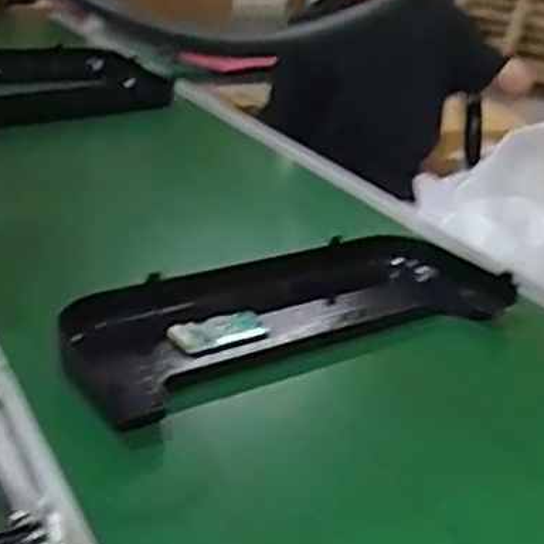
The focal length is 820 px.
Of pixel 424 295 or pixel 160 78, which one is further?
pixel 160 78

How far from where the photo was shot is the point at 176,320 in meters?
0.848

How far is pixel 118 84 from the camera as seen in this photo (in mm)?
1862

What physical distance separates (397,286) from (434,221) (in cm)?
82.7

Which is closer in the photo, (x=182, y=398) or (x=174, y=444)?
(x=174, y=444)

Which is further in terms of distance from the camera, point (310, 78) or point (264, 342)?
point (310, 78)

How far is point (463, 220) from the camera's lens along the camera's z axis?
1.792 metres

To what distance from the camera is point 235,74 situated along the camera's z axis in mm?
2206

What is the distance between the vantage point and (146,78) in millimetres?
1906

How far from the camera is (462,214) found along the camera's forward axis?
5.952 feet

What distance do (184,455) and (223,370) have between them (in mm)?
141

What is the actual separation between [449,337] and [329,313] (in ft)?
0.451

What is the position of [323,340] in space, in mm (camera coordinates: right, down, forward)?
(54, 72, 854)

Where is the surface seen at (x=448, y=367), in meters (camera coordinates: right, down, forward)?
(0.185, 0.100, 0.852)

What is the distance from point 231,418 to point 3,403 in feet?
0.678

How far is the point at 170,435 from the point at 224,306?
9.52 inches

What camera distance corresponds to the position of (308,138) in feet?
6.650

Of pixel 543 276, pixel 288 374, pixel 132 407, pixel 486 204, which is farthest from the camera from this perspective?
pixel 486 204

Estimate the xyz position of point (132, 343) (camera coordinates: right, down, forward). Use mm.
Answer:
(-138, 71, 803)

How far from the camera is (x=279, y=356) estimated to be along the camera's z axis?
0.812 meters

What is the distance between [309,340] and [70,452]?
27.9 cm

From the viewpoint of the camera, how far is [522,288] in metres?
0.927

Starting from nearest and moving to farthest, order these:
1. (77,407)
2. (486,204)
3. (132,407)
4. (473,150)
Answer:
(132,407) → (77,407) → (486,204) → (473,150)
